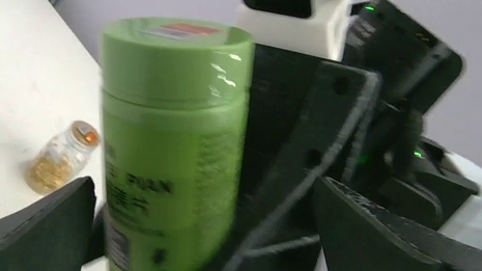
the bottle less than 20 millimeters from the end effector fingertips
no
